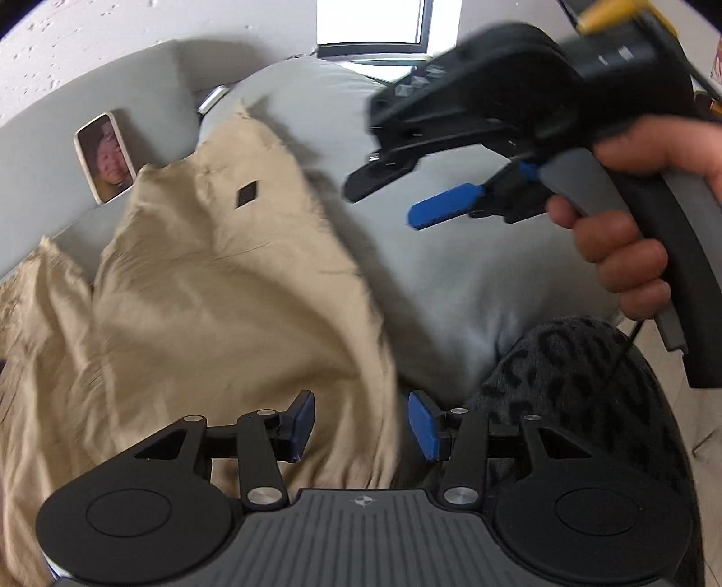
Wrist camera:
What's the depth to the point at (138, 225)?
Approx. 0.312 metres

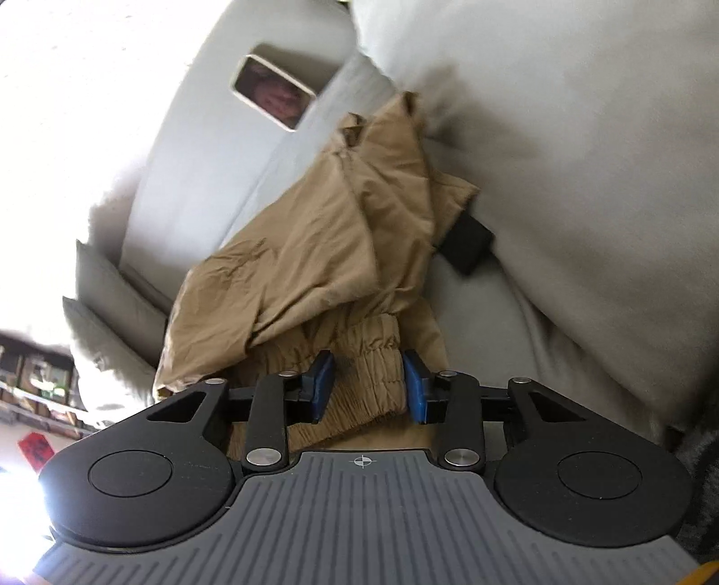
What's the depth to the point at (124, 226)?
Approx. 0.755 metres

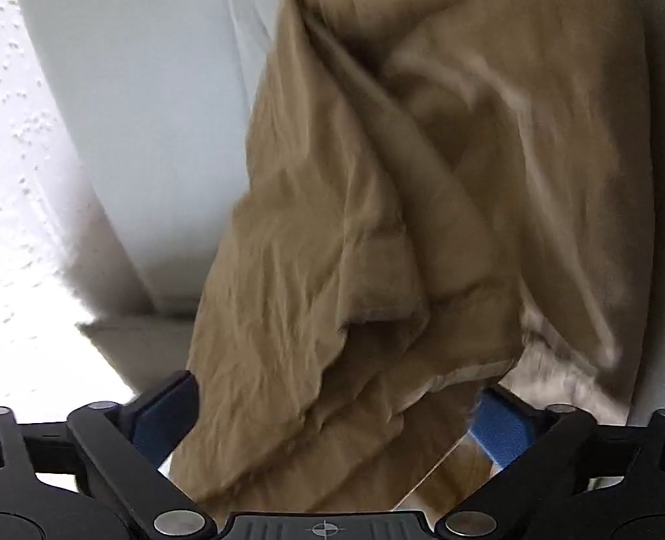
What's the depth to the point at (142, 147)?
Approx. 0.596 metres

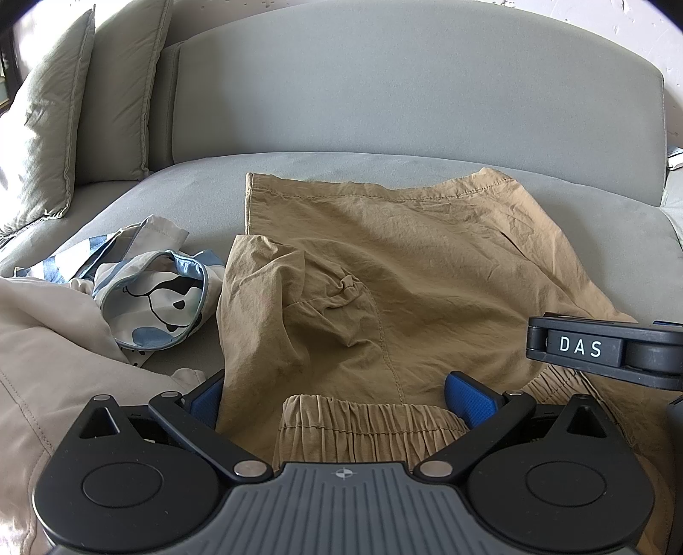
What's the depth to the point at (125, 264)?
Approx. 0.189 metres

